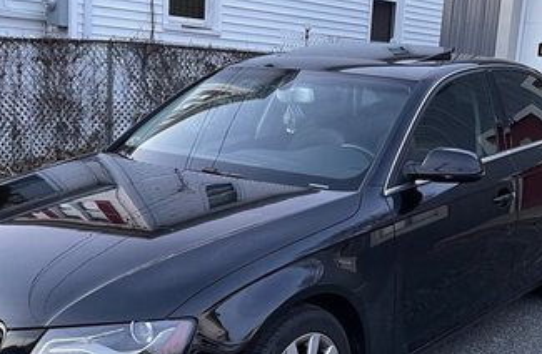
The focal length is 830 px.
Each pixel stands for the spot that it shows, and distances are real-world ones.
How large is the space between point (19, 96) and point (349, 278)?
248 inches

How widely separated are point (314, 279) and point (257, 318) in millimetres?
329

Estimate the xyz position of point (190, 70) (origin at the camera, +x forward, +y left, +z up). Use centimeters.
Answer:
(1016, 97, 128)

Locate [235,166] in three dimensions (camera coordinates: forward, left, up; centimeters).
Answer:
(379, 16, 5)

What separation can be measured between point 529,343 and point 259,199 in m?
2.16

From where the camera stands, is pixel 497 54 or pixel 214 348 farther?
pixel 497 54

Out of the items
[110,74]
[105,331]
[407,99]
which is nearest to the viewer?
[105,331]

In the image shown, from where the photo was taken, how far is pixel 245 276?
2.79 metres

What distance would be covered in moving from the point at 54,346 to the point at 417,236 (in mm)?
1683

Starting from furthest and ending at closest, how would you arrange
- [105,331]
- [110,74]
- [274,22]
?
[274,22], [110,74], [105,331]

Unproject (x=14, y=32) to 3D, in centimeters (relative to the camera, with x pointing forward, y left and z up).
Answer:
(1046, 318, 178)

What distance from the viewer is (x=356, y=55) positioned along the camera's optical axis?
4.63 metres

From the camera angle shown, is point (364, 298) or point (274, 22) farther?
point (274, 22)

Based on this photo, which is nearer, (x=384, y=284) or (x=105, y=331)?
(x=105, y=331)

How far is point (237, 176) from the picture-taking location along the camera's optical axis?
3674 millimetres

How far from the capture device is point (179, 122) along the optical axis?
4.30 metres

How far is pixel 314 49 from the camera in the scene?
4.83 meters

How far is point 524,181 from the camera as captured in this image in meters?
4.43

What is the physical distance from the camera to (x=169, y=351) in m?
2.56

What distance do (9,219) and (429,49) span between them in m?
2.75

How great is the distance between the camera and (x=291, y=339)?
2.90 meters

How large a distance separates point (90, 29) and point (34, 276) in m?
8.27

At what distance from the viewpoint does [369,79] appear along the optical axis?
413 cm
